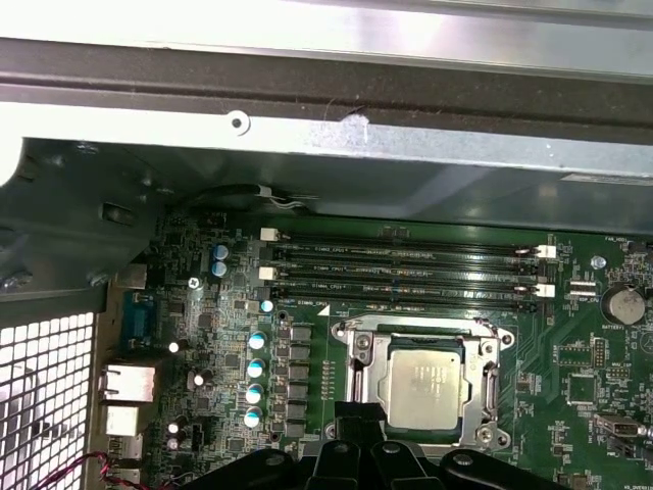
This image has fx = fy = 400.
closer to viewer pixel (184,57) vs pixel (168,347): Pixel (184,57)
camera range to pixel (394,149): 0.079m
lens-to-pixel (607,133) distance: 0.080m
Distance (pixel (168,347), pixel (394,149)): 0.188m
depth reading for pixel (102,249): 0.146m
